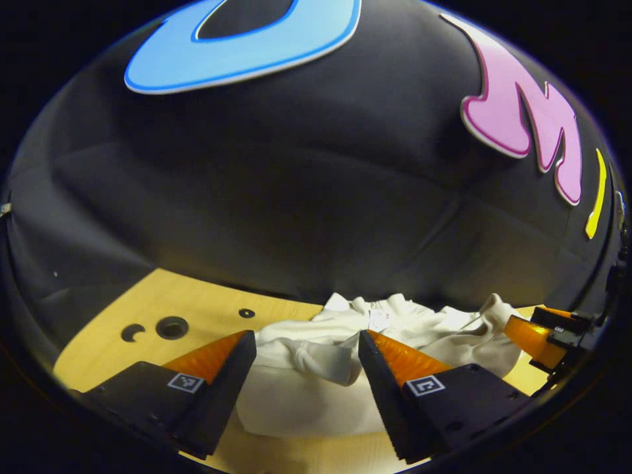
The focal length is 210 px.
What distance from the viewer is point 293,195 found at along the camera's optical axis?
0.21 metres

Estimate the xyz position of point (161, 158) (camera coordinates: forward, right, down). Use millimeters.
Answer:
(182, -180, -107)

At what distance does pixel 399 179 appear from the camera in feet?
0.63

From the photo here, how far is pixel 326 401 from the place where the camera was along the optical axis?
16.0 centimetres

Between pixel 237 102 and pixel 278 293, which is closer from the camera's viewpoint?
pixel 237 102

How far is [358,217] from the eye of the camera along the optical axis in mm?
220

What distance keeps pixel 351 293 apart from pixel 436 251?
0.14m

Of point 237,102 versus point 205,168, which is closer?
point 237,102

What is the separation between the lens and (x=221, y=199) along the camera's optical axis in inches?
8.54

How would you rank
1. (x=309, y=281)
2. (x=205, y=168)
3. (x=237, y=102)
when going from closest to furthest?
(x=237, y=102) → (x=205, y=168) → (x=309, y=281)

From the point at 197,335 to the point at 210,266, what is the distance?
12.3cm

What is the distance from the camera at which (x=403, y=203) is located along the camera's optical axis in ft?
0.68

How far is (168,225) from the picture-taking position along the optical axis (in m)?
0.25

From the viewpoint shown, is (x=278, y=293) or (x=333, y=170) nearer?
(x=333, y=170)

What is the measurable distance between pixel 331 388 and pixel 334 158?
273 millimetres

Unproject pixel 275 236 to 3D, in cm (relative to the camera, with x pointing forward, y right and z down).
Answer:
(24.6, -4.8, -0.1)

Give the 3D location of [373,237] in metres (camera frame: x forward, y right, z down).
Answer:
(0.235, 0.066, 0.000)

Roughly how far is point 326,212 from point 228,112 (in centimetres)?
15.6

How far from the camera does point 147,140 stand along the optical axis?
6.52 inches

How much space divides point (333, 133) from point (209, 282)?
12.89 inches

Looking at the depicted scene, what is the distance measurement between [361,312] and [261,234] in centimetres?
20.3

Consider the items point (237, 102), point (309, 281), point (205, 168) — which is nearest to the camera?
point (237, 102)

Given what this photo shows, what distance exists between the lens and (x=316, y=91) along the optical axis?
14.2 centimetres
